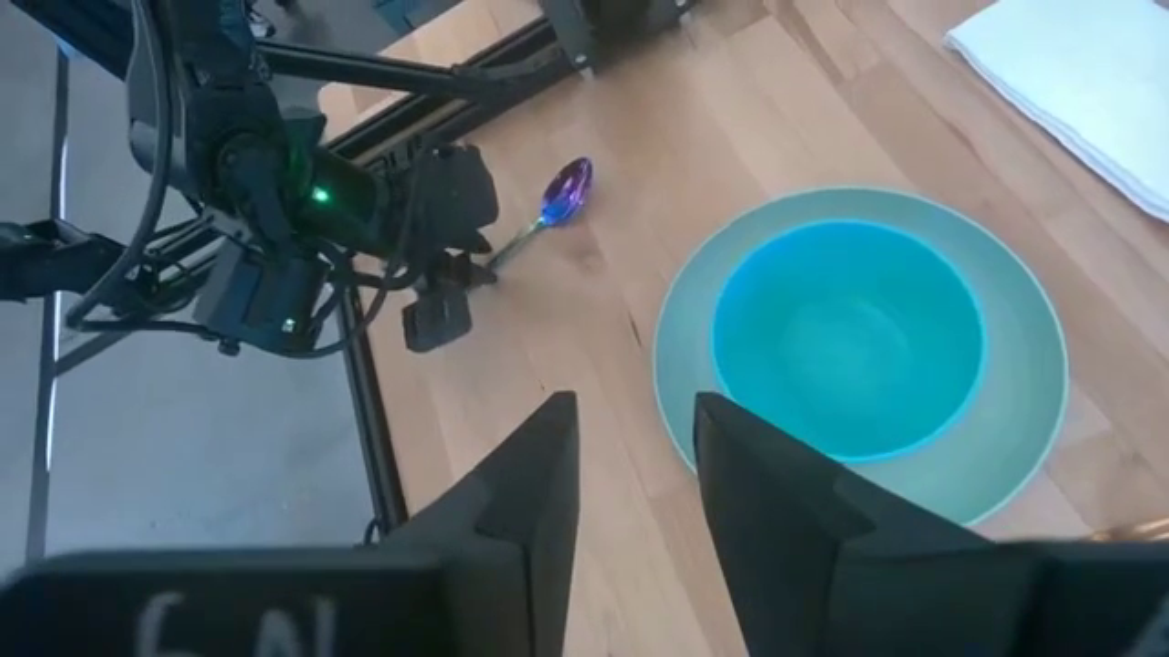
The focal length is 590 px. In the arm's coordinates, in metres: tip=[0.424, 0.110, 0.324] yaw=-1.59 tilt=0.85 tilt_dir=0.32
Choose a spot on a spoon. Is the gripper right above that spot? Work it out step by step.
Spoon: at (567, 192)
Spot straight below the gripper: (777, 550)
Offset right in the image ≈ -0.138 m
Offset up in the image ≈ 0.298 m
Image right, in the arm's axes = (cos(yaw), sin(yaw)) = (cos(-1.59), sin(-1.59)) = (-0.019, -1.000)
Image up, in the arm's axes = (-sin(yaw), cos(yaw)) = (1.000, -0.019)
Move = offset right × image right + offset up × image up = -0.138 × (-0.019, -1.000) + 0.298 × (1.000, -0.019) = (0.301, 0.132) m
Goal = tip + move = (0.424, 0.110) + (0.301, 0.132) = (0.725, 0.242) m
Distance to move = √(0.301² + 0.132²) = 0.329 m
Lined up (within 0.02 m)? 0.329 ≥ 0.02, so no
